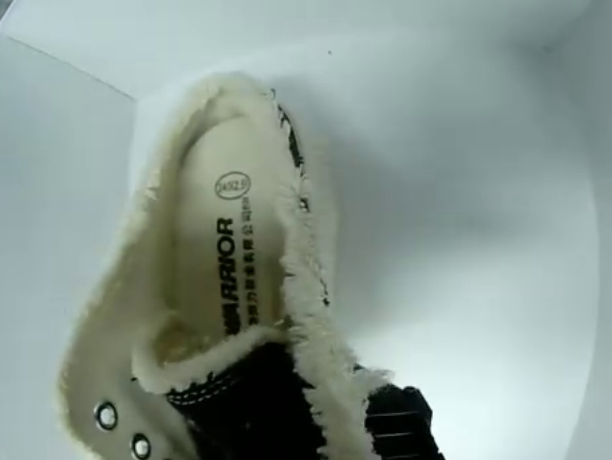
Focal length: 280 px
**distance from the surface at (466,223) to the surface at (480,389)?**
Around 9.0 cm

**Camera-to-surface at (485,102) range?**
Around 12.0 cm

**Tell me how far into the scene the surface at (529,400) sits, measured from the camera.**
Around 10.5 cm

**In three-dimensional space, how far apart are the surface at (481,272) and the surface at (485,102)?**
Around 9.2 cm

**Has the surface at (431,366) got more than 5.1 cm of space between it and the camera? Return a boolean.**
True

